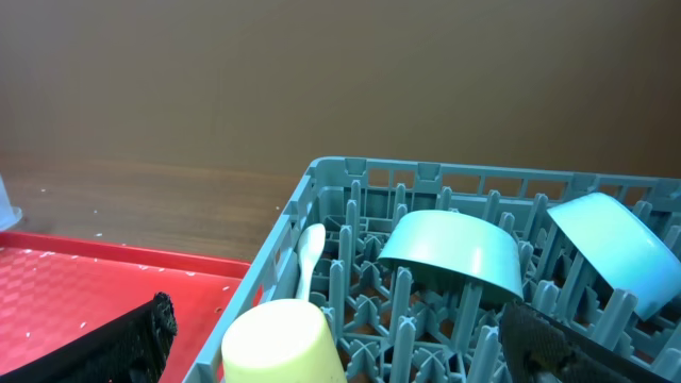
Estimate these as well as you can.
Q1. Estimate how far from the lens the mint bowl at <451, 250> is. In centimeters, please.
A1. 24.7

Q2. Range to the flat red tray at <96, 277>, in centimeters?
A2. 38.2

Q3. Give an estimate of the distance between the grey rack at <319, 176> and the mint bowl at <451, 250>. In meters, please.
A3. 0.227

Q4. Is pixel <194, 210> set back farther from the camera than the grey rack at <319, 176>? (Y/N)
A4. Y

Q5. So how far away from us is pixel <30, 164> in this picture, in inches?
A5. 27.4

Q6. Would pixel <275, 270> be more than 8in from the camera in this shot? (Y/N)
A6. Y

